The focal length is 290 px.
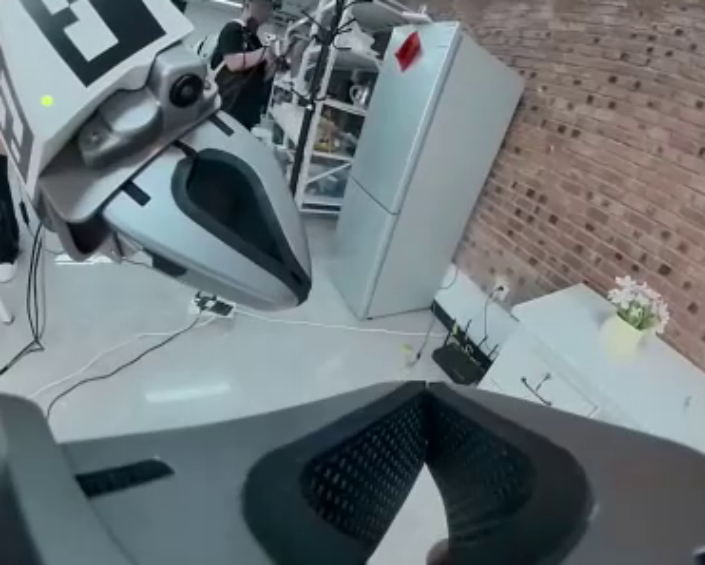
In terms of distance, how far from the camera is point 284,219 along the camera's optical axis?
16.5cm

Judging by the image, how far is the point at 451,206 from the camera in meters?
1.401

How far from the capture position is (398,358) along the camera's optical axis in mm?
1508

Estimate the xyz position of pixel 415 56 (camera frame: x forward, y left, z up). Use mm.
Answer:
(1017, -228, 993)

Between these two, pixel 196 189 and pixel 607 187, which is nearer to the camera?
pixel 196 189

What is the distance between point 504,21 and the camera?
1142mm

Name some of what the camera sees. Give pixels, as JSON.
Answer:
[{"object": "desk", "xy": [683, 398]}]

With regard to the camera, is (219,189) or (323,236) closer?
(219,189)

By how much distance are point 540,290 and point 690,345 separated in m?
0.718

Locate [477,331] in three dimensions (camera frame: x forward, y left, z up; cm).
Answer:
(157.7, -71.8, -30.7)

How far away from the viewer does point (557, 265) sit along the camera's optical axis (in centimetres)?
111.6

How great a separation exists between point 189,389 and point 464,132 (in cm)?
161.0

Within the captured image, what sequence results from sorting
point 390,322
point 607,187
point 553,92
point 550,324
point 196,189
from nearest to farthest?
point 196,189 < point 550,324 < point 607,187 < point 553,92 < point 390,322

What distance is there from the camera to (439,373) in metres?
1.467

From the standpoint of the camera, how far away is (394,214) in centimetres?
128.9

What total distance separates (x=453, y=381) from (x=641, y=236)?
1.139 meters

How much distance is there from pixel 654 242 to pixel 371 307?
141.6 centimetres

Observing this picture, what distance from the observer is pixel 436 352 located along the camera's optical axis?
5.079ft
